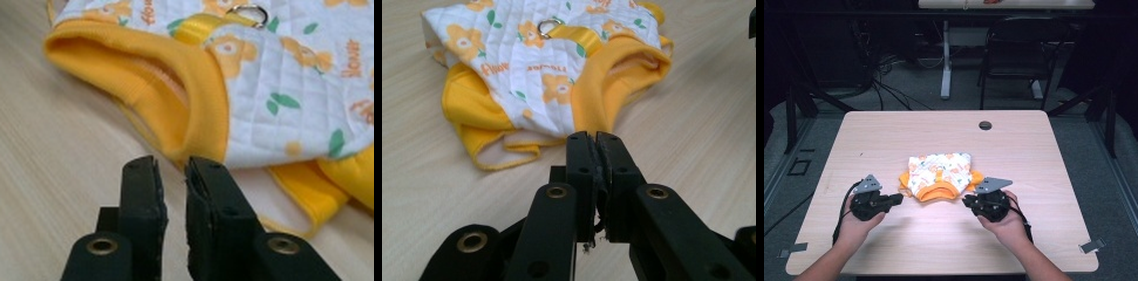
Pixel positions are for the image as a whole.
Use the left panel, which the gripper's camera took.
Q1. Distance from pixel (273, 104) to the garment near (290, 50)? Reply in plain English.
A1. Approximately 1.5 inches.

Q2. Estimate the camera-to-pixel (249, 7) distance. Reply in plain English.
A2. Pixel (249, 7) sits about 9.3 inches away.

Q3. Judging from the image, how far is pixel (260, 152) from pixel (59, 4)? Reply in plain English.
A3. Approximately 7.4 inches.

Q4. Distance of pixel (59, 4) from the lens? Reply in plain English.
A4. Close to 10.5 inches.

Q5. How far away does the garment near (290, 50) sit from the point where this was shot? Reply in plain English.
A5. I'd estimate 7.8 inches.

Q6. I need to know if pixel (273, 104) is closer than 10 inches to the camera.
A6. Yes.

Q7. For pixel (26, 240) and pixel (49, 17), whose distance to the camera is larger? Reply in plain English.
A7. The farther one is pixel (49, 17).

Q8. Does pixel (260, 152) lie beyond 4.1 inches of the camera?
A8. Yes.

